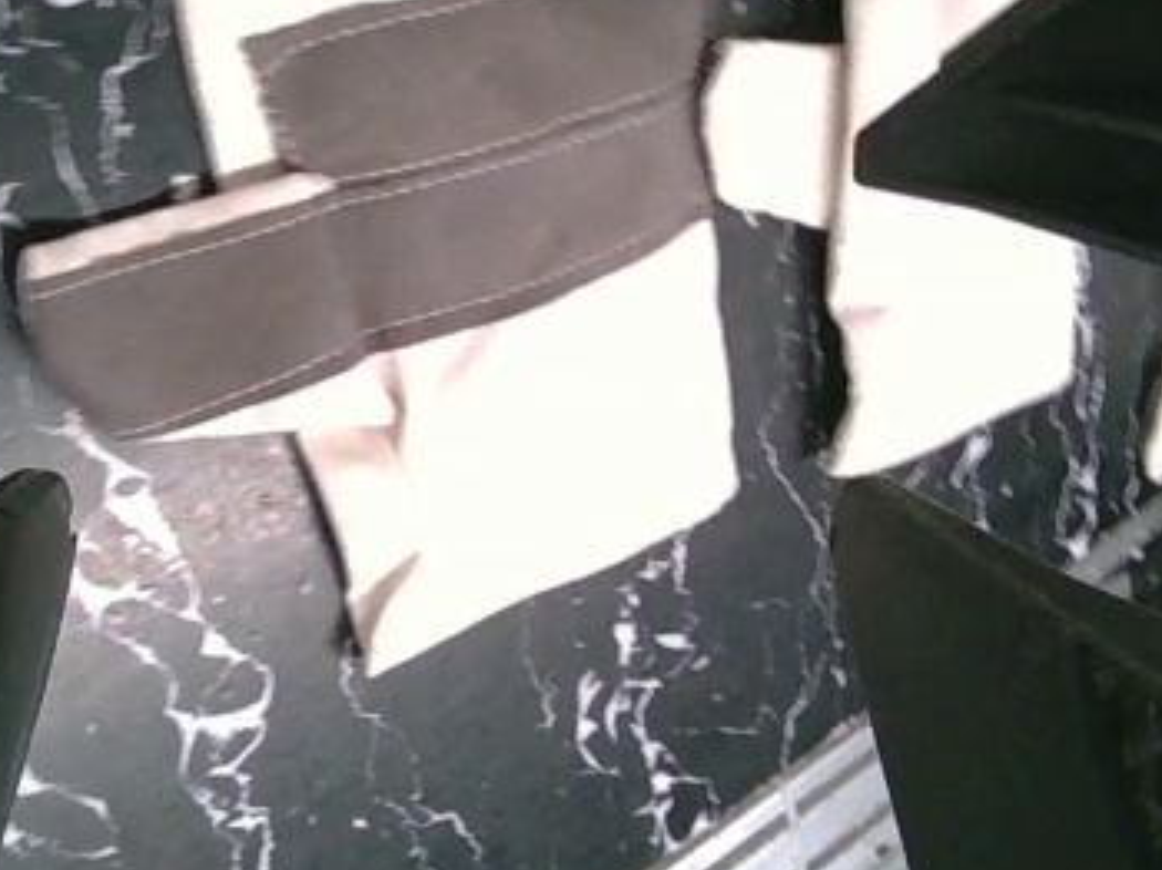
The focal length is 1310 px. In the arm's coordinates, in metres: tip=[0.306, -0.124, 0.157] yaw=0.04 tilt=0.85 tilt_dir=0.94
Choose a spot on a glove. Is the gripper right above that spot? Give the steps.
Glove: at (449, 263)
Spot straight below the gripper: (60, 302)
Error right in the picture ~ 0.086 m
Error up in the picture ~ 0.001 m
Picture right, in the arm's axes = (cos(yaw), sin(yaw)) = (cos(0.04), sin(0.04)) = (0.999, 0.040)
Picture up, in the arm's axes = (-sin(yaw), cos(yaw)) = (-0.040, 0.999)
Move = error right * picture right + error up * picture up = 0.086 * (0.999, 0.040) + 0.001 * (-0.040, 0.999) = (0.086, 0.004) m
Target = tip + move = (0.306, -0.124) + (0.086, 0.004) = (0.392, -0.120) m
Distance to move = sqrt(0.086**2 + 0.004**2) = 0.086 m
Lined up (within 0.02 m)? 0.086 >= 0.02, so no
